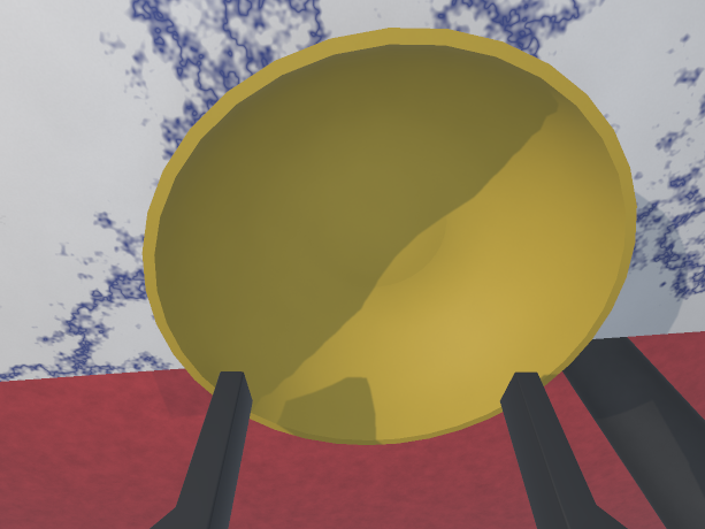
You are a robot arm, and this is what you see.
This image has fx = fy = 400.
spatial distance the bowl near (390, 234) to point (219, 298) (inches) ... 3
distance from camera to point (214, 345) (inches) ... 6
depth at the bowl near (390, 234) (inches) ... 6
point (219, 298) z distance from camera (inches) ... 6
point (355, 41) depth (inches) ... 3
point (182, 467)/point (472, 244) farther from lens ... point (182, 467)
